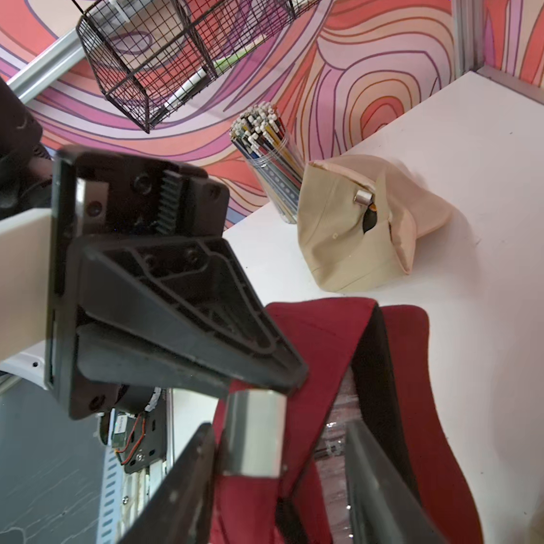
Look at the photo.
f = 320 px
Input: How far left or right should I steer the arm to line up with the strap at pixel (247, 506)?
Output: 0.4 in to the left.
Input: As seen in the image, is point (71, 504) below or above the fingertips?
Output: Below.
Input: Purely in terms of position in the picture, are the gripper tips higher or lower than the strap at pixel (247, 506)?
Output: Higher.
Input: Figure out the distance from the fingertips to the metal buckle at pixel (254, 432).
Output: About 0.5 in.
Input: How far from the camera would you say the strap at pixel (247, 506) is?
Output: About 3.2 in.
